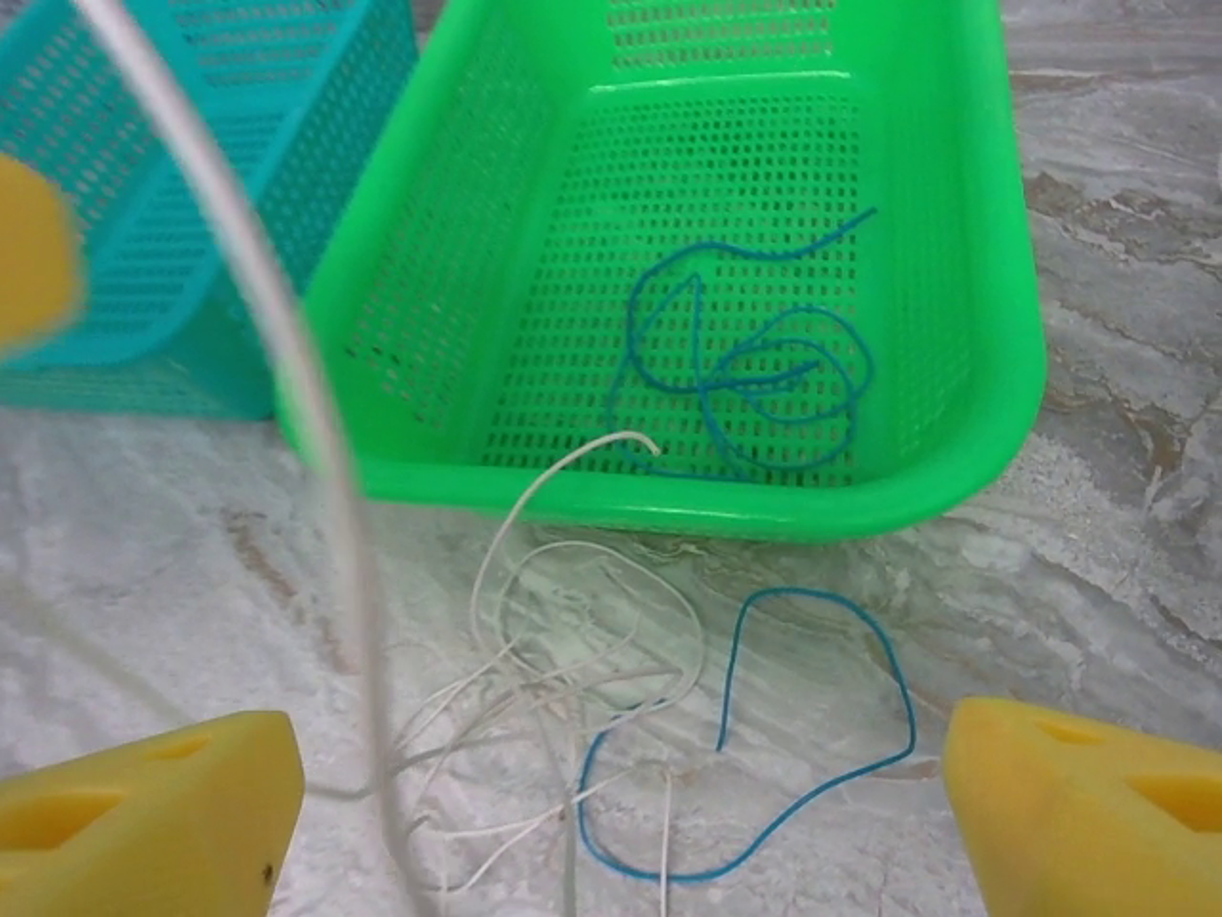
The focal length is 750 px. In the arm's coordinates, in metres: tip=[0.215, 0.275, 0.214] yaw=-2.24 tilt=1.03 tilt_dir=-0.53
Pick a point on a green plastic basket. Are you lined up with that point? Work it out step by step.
Green plastic basket: pixel (569, 142)
Where the gripper would land, going straight down: (746, 864)
Error right in the picture ≈ -0.065 m
Error up in the picture ≈ 0.393 m
Picture right, in the arm's axes = (cos(yaw), sin(yaw)) = (cos(-2.24), sin(-2.24)) = (-0.620, -0.784)
Picture up, in the arm's axes = (-sin(yaw), cos(yaw)) = (0.784, -0.620)
Move = error right × picture right + error up × picture up = -0.065 × (-0.620, -0.784) + 0.393 × (0.784, -0.620) = (0.348, -0.193) m
Target = tip + move = (0.215, 0.275) + (0.348, -0.193) = (0.563, 0.082) m
Length of the move = √(0.348² + (-0.193)²) = 0.398 m
Lined up (within 0.02 m)? 0.398 ≥ 0.02, so no
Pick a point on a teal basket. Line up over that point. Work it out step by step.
Teal basket: pixel (155, 335)
Where the gripper would land, going straight down: (746, 864)
Error right in the picture ≈ -0.201 m
Error up in the picture ≈ 0.179 m
Picture right, in the arm's axes = (cos(yaw), sin(yaw)) = (cos(-2.24), sin(-2.24)) = (-0.620, -0.784)
Picture up, in the arm's axes = (-sin(yaw), cos(yaw)) = (0.784, -0.620)
Move = error right × picture right + error up × picture up = -0.201 × (-0.620, -0.784) + 0.179 × (0.784, -0.620) = (0.265, 0.047) m
Target = tip + move = (0.215, 0.275) + (0.265, 0.047) = (0.480, 0.322) m
Length of the move = √(0.265² + 0.047²) = 0.269 m
Lined up to begin with (within 0.02 m)? 0.269 ≥ 0.02, so no
